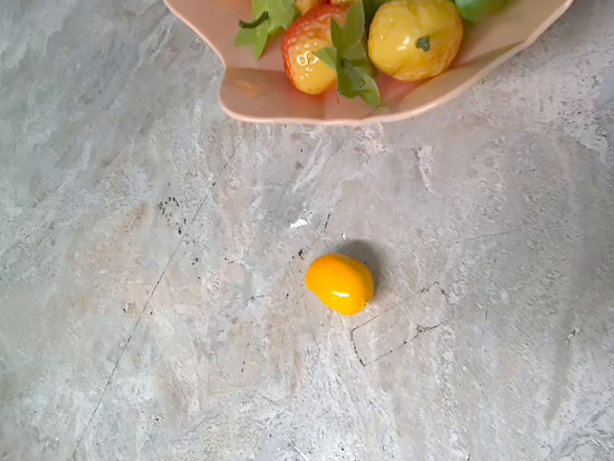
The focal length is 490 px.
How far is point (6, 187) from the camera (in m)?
0.427
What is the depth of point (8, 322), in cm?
39.2
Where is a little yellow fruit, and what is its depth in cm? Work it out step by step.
Pixel: (335, 278)
Edges: (315, 260), (367, 302)
Size in the image = √((367 − 315)² + (302 − 260)²) = 67 px
Actual size ≈ 3.3 cm
Distance = focal length × actual size / size in the image = 490 × 3.3 / 67 = 24.1 cm
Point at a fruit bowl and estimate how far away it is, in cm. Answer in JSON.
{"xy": [259, 95], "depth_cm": 23.0}
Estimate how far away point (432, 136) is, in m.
0.252
